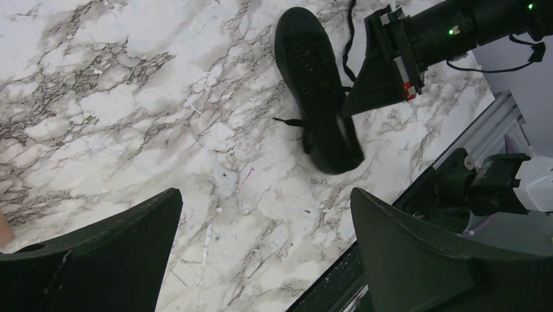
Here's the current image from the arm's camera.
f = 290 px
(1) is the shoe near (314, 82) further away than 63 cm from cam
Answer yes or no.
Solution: No.
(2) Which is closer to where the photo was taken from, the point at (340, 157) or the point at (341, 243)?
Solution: The point at (340, 157).
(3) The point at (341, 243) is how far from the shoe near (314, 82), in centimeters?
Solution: 25.0 cm.
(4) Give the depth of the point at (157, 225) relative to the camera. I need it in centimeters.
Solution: 11.8 cm.
